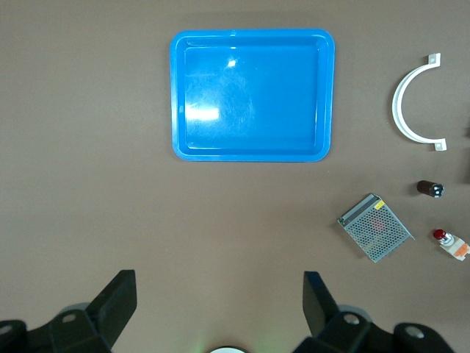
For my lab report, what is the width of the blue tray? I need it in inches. 13.1 inches
